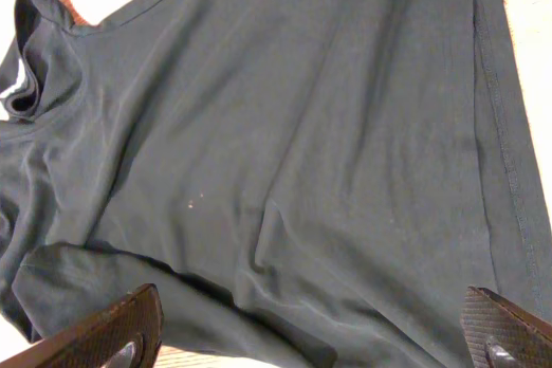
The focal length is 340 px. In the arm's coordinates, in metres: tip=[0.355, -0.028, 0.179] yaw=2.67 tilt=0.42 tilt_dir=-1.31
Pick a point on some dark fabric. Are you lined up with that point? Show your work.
Dark fabric: pixel (260, 152)
Where the gripper would land: (387, 192)
Error right in the image ≈ -0.113 m
Error up in the image ≈ 0.030 m
Image right, in the arm's axes = (cos(yaw), sin(yaw)) = (cos(2.67), sin(2.67)) = (-0.891, 0.454)
Image up, in the arm's axes = (-sin(yaw), cos(yaw)) = (-0.454, -0.891)
Move = error right * image right + error up * image up = -0.113 * (-0.891, 0.454) + 0.030 * (-0.454, -0.891) = (0.087, -0.078) m
Target = tip + move = (0.355, -0.028) + (0.087, -0.078) = (0.442, -0.106) m
Distance to move = sqrt(0.087^2 + (-0.078)^2) = 0.117 m
Lined up (within 0.02 m)? 0.117 >= 0.02, so no
